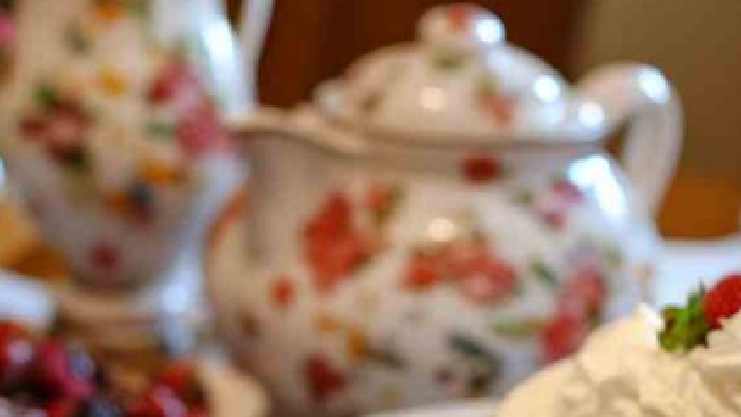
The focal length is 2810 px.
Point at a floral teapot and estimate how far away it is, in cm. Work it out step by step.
Location: (440, 222)
Edge pixels: (221, 329), (677, 100)
Size in the image = sqrt((677 - 221)^2 + (329 - 100)^2) = 510 px
Real size ≈ 17.9 cm
Distance = focal length * real size / size in the image = 2810 * 17.9 / 510 = 98.6 cm
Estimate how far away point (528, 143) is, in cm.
96.6
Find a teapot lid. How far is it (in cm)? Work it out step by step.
Location: (458, 88)
Edge pixels: (323, 85), (601, 105)
Size in the image = sqrt((601 - 323)^2 + (105 - 85)^2) = 279 px
Real size ≈ 9.7 cm
Distance = focal length * real size / size in the image = 2810 * 9.7 / 279 = 97.7 cm
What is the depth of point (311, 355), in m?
1.00
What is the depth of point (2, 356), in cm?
97.8
